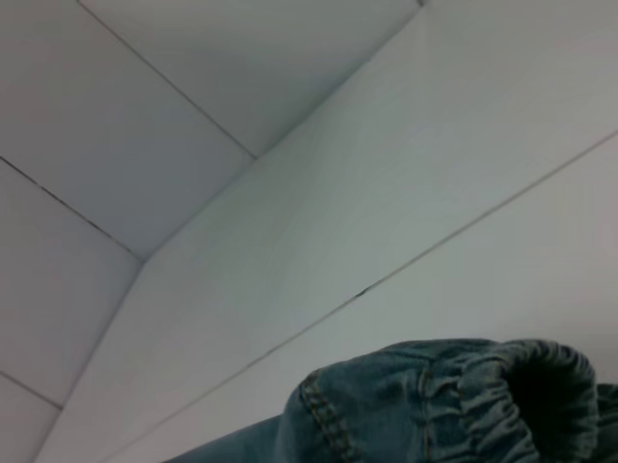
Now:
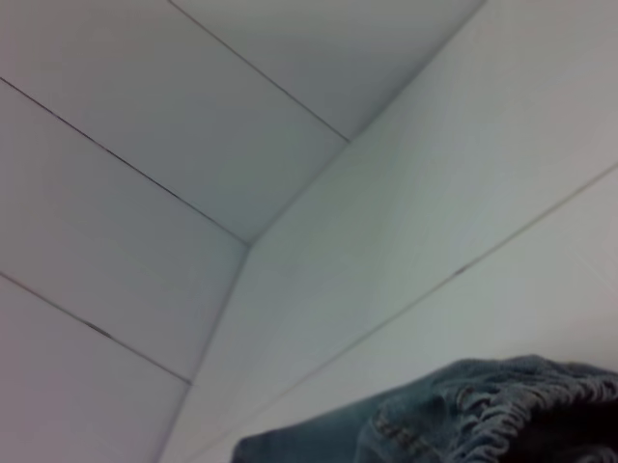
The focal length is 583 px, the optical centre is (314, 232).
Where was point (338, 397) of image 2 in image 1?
[219, 430]
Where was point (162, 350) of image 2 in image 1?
[32, 372]
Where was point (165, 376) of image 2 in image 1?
[32, 401]
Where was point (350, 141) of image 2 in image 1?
[257, 158]
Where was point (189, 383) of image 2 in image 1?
[60, 408]
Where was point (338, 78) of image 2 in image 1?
[249, 92]
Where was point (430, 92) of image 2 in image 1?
[341, 114]
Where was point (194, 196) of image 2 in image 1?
[85, 203]
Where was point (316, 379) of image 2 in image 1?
[197, 409]
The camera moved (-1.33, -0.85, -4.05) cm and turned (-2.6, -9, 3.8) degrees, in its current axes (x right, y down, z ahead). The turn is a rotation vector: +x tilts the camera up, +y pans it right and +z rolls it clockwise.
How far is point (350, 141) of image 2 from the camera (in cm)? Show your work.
Match in image 1: (257, 158)
Lens distortion: small
Corrected for the turn = (257, 158) rotated by (2.6, 9, -3.8) degrees = (343, 132)
Disparity in y = 132 - 141 = -9 px, too small to triangulate
Depth by eye ~ 107.3 cm
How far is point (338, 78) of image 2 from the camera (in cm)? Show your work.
Match in image 1: (249, 92)
Lens distortion: small
Corrected for the turn = (249, 92) rotated by (2.6, 9, -3.8) degrees = (331, 66)
Disparity in y = 66 - 78 = -12 px
Pixels from centre = 66 - 232 = -166 px
Depth = (focal length * move down - pixels from centre * move ahead) / disparity = (583 * (-0.85) - (-166) * (-4.05)) / (-12) = (-495.55 - 672.3) / (-12) = -1167.85 / (-12) = 97.3 cm
